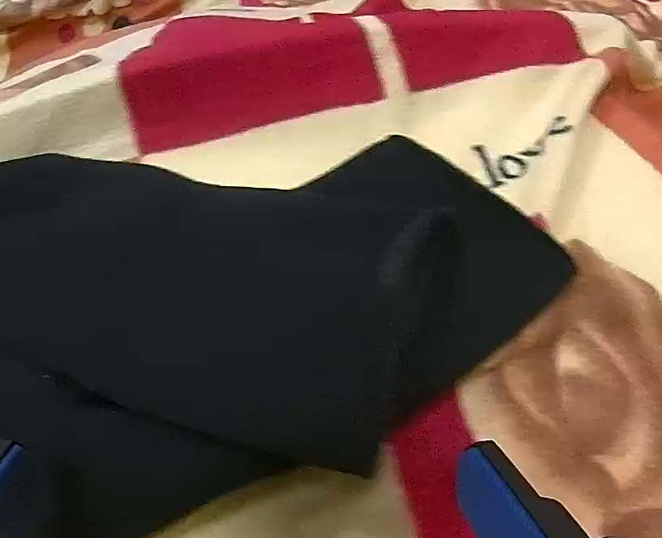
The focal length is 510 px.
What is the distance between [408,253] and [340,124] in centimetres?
10.7

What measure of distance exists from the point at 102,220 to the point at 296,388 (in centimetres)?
10.8

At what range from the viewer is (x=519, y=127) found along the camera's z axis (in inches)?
9.36

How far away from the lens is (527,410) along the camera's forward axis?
0.511 feet

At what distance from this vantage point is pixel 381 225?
0.17 metres

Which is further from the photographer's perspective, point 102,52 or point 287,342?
point 102,52

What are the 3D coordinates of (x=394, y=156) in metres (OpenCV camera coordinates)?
(0.029, -0.049, 0.216)

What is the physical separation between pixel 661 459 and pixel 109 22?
0.73m

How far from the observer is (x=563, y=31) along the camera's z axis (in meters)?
0.26

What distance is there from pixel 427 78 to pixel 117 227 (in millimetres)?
171

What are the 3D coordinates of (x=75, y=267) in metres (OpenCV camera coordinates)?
(-0.086, -0.001, 0.155)

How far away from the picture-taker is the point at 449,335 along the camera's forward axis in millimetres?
156

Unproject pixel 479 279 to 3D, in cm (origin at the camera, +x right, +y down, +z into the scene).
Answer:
(5.1, 0.3, 16.7)

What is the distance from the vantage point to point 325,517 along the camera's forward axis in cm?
13.5

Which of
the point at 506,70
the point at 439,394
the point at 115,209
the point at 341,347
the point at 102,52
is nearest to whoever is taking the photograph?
the point at 341,347

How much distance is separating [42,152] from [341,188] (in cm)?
14.9

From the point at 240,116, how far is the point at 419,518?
7.60 inches

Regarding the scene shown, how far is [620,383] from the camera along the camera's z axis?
15.8cm

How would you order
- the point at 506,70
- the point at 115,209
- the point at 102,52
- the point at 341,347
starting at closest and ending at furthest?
the point at 341,347 < the point at 115,209 < the point at 506,70 < the point at 102,52

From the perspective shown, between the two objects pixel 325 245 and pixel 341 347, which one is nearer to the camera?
pixel 341 347

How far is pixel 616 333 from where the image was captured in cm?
16.9

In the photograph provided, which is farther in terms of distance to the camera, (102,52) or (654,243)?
(102,52)

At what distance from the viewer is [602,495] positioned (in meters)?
0.13
